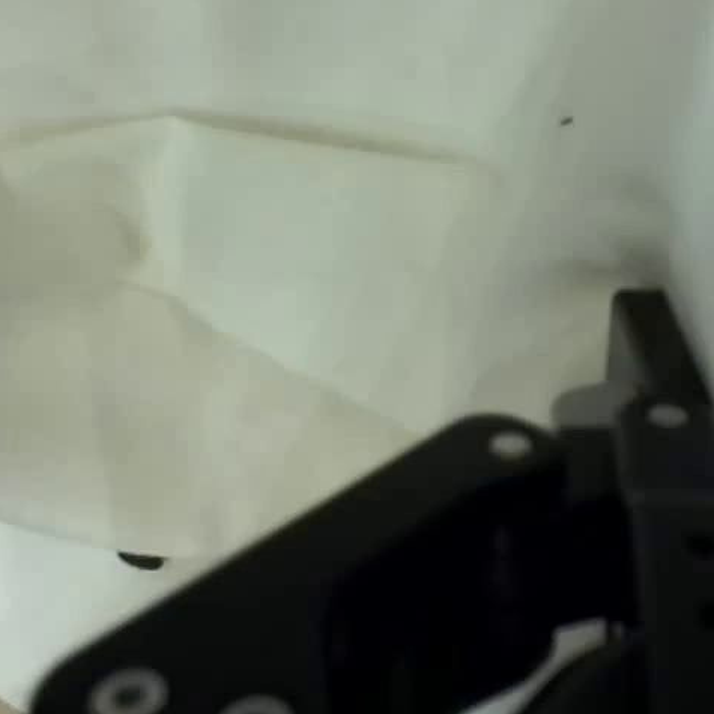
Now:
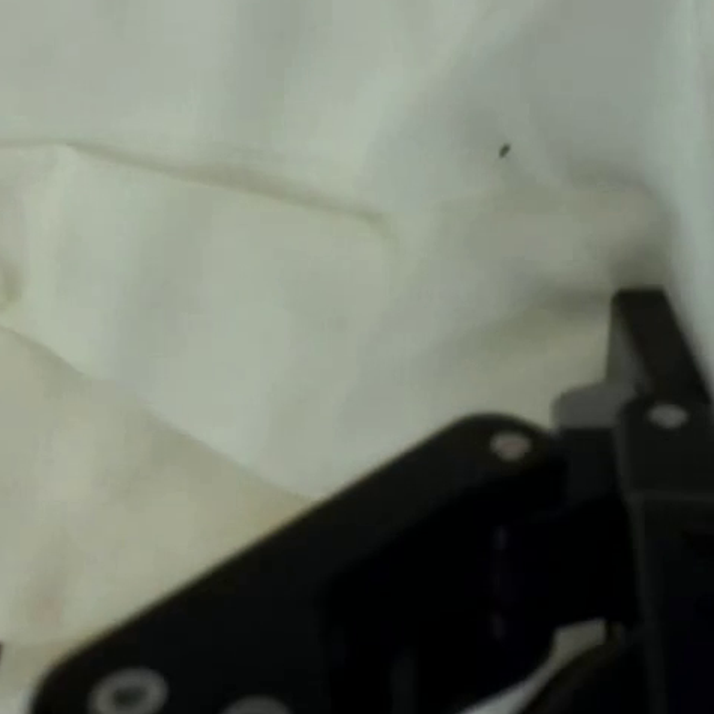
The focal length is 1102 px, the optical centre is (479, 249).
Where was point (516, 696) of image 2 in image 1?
on the gripper
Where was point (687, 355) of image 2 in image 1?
on the gripper
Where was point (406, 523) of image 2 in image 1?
on the gripper
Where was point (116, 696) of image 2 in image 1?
on the gripper
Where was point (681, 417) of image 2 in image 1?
on the gripper
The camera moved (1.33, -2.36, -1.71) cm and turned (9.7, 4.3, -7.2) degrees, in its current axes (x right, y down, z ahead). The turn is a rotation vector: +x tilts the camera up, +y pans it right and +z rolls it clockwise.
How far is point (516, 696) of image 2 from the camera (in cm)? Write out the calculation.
Match in image 1: it moves with the camera, so can't triangulate
Depth by eye ≈ 11.8 cm
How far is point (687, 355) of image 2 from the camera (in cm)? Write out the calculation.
Match in image 1: it moves with the camera, so can't triangulate
Depth by eye ≈ 14.5 cm
